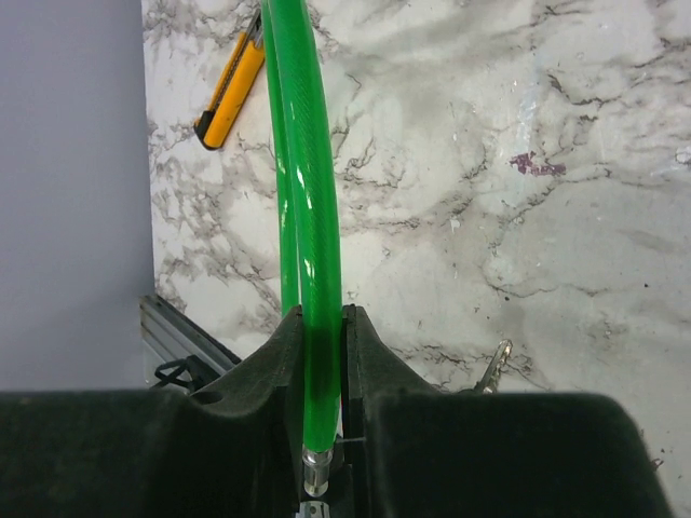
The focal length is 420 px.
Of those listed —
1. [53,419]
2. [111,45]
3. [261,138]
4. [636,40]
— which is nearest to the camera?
[53,419]

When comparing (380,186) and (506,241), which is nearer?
(506,241)

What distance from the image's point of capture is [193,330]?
51.9 cm

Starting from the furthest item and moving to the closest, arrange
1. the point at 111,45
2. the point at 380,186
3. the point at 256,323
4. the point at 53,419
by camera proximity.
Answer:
the point at 111,45 > the point at 256,323 > the point at 380,186 > the point at 53,419

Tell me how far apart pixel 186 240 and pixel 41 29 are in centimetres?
31.1

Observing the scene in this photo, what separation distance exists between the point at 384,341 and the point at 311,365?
0.160 metres

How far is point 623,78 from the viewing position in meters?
0.161

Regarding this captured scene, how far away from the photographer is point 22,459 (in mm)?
31

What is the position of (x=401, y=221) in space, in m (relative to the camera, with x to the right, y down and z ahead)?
(0.031, -0.024, 0.252)

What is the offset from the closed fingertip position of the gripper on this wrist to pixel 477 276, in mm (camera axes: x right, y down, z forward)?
(72, -12, 69)

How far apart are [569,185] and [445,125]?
72mm

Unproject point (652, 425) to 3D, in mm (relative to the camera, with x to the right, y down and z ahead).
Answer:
(122, 66, 168)

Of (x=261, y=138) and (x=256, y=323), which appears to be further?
(x=256, y=323)

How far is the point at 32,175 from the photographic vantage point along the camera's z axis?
52.9 centimetres

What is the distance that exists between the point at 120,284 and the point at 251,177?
375 millimetres

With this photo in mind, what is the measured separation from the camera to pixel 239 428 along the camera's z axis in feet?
0.163

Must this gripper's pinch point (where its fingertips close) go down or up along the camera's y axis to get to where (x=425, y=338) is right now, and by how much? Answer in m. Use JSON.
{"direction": "down", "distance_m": 0.025}

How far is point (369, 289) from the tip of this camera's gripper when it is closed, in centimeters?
13.2

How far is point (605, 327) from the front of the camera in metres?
0.176

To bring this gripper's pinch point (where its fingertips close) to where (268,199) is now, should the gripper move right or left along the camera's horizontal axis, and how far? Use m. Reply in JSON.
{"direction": "left", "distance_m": 0.062}

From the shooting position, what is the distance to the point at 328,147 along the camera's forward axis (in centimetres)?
11.3

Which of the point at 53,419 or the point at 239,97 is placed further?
the point at 239,97

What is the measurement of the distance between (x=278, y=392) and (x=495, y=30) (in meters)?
0.195

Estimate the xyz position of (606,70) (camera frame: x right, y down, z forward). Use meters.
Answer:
(0.102, -0.076, 0.165)

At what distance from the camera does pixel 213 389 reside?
0.080 m

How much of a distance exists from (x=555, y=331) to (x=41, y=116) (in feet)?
2.034

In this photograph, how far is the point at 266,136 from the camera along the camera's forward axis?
0.348m
